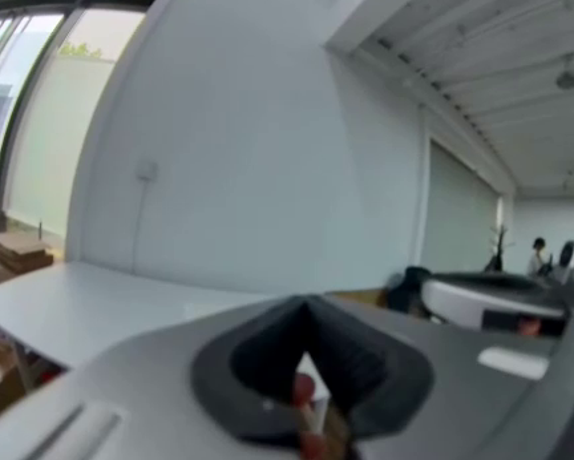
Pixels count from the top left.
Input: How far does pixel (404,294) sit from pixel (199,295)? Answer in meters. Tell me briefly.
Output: About 1.41m.
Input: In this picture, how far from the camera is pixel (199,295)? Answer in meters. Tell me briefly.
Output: About 0.85m.
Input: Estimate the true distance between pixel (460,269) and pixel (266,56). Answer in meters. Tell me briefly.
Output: Straight line: 3.39m.
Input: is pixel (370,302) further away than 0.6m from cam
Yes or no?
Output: yes
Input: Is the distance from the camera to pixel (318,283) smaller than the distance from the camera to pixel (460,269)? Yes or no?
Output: yes
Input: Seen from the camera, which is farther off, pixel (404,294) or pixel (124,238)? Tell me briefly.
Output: Looks like pixel (404,294).
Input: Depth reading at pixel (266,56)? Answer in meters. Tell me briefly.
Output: I'd estimate 0.95m.
